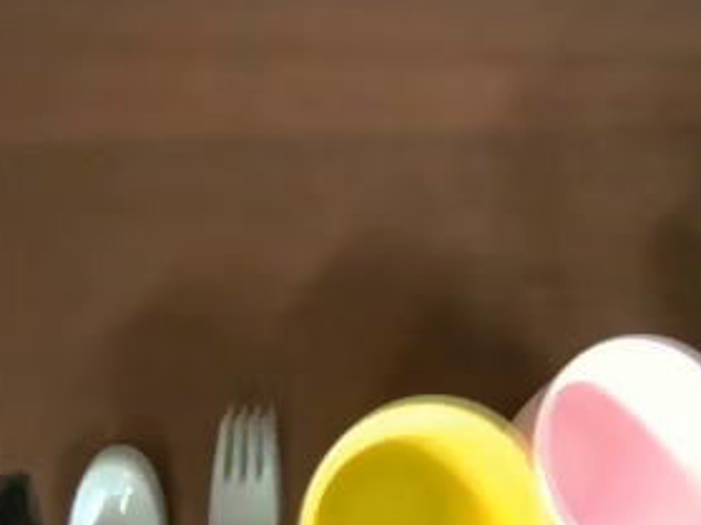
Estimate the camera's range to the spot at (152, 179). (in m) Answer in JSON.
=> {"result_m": 0.365}
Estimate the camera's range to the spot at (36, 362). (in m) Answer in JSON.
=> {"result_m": 0.339}
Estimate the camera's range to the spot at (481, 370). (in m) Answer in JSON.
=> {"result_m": 0.353}
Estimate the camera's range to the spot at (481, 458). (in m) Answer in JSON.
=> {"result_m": 0.278}
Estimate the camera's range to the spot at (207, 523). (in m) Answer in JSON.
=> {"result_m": 0.328}
